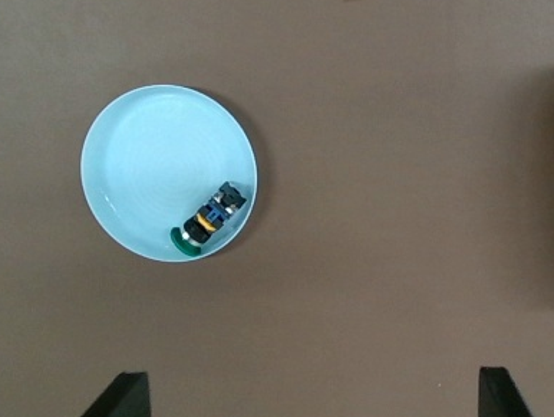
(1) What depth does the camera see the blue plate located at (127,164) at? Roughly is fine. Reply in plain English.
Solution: Estimated at 0.61 metres.
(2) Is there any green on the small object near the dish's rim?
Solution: Yes, at one end
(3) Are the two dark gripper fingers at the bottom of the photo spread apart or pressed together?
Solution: Spread apart
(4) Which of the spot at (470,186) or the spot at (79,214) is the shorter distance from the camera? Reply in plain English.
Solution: The spot at (470,186), by the look of it.
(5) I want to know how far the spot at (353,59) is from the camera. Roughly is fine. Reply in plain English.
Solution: I'd say 0.54 metres.
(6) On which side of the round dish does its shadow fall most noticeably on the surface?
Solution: The right side
